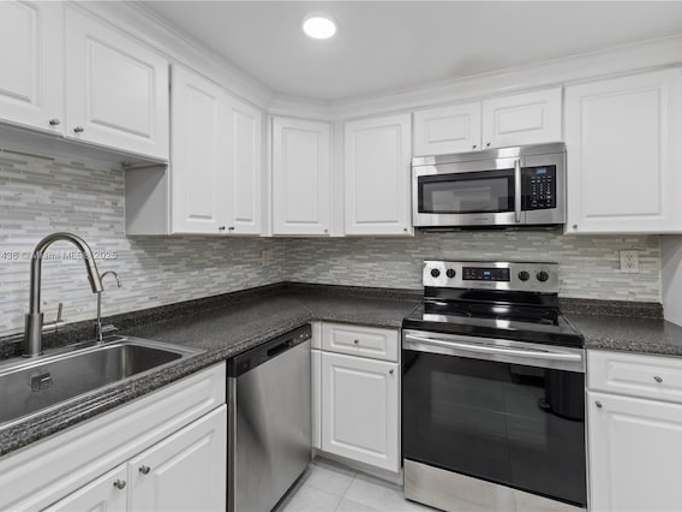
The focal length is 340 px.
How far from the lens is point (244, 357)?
1.43 m

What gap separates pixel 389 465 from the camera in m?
1.81

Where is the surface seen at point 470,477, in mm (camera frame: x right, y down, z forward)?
(621, 1062, 1624)

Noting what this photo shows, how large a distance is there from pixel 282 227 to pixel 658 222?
1.99 m

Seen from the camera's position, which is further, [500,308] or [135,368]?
[500,308]

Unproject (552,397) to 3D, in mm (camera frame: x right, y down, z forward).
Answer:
(931, 618, 1478)

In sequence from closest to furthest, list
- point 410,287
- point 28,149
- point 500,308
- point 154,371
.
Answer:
point 154,371
point 28,149
point 500,308
point 410,287

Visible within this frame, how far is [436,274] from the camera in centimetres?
222

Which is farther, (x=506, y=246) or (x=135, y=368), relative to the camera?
(x=506, y=246)

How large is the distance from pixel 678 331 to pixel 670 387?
0.36m

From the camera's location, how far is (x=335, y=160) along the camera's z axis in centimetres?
233

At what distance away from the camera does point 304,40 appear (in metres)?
1.61

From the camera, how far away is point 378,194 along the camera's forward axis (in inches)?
85.8

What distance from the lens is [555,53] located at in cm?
169

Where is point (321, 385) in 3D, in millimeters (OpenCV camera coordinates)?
(-111, 735, 1946)

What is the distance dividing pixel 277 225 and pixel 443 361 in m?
1.29

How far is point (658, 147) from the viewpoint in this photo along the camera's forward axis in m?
1.59

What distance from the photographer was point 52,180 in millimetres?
1402

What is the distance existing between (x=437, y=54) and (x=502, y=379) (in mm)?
1613

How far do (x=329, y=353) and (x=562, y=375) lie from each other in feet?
3.69

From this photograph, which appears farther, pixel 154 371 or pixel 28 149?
pixel 28 149

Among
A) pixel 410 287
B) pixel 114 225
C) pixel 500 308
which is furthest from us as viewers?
pixel 410 287

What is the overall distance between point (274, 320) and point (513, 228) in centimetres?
144
